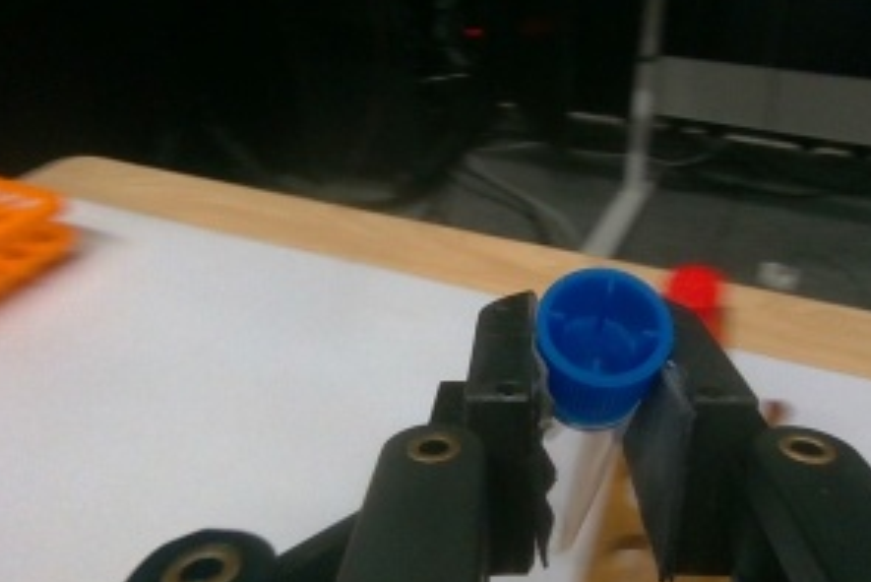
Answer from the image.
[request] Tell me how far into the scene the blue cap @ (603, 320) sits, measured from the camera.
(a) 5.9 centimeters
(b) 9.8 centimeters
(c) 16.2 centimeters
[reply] b
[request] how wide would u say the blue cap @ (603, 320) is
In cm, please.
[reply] 1.8 centimeters.
